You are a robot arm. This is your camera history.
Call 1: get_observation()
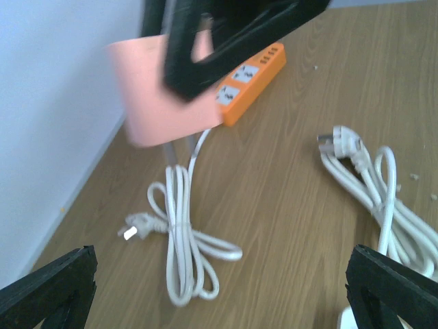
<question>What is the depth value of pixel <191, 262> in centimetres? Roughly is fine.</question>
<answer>About 28 cm</answer>
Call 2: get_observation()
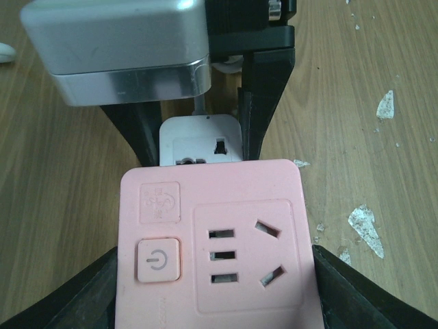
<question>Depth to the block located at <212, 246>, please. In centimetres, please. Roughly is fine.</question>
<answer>About 8 cm</answer>
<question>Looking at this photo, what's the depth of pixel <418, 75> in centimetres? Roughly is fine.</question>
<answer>About 22 cm</answer>
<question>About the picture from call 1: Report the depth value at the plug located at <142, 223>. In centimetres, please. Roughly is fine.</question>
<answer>About 34 cm</answer>
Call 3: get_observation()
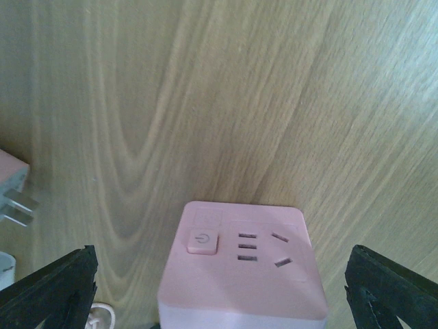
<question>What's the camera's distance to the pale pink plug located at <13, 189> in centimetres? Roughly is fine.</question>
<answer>About 14 cm</answer>
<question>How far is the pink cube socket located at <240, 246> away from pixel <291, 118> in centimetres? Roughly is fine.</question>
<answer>About 6 cm</answer>
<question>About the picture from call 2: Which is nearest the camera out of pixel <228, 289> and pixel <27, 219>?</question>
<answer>Pixel <228, 289></answer>
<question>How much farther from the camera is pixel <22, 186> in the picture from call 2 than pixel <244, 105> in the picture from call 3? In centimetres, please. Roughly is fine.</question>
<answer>6 cm</answer>
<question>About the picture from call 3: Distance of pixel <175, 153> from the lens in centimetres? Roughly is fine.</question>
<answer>About 13 cm</answer>
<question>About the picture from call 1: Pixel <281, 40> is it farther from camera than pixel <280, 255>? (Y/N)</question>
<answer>Y</answer>
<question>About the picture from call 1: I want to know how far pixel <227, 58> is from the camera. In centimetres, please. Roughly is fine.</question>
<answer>About 11 cm</answer>
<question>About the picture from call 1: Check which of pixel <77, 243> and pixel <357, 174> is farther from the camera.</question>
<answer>Pixel <77, 243></answer>
